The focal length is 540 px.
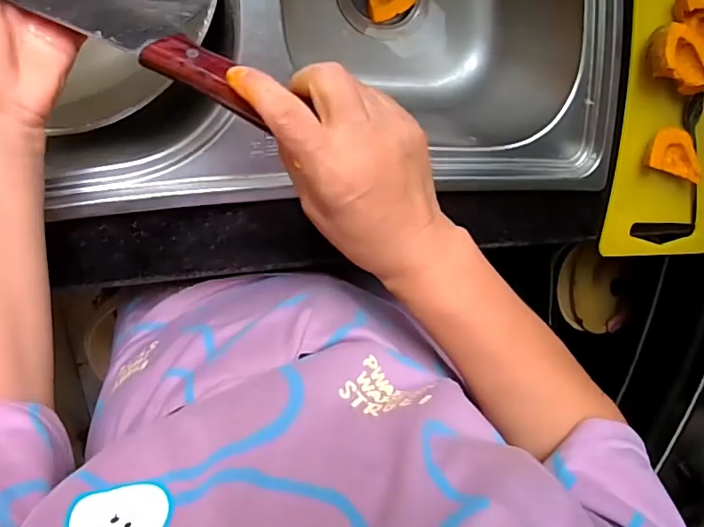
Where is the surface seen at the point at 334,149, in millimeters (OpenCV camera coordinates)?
(-8, -60, 285)

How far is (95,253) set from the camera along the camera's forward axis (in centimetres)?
40.1

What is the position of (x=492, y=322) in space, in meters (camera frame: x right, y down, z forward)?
(0.088, 0.034, 0.327)

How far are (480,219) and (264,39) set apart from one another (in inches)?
9.62

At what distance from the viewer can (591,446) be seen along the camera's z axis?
11.68 inches

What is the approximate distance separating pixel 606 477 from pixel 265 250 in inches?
12.10

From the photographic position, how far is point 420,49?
1.880 feet

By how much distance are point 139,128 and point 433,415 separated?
331mm

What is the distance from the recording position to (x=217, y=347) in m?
0.378

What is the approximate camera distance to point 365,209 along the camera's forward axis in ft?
0.996

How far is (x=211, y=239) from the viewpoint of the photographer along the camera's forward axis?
0.423 m

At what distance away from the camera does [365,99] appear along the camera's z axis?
29.9cm

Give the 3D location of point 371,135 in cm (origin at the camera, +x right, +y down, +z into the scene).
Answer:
(1.3, -6.9, 29.2)

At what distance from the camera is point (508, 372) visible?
0.323 m

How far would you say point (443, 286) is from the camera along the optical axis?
326 mm
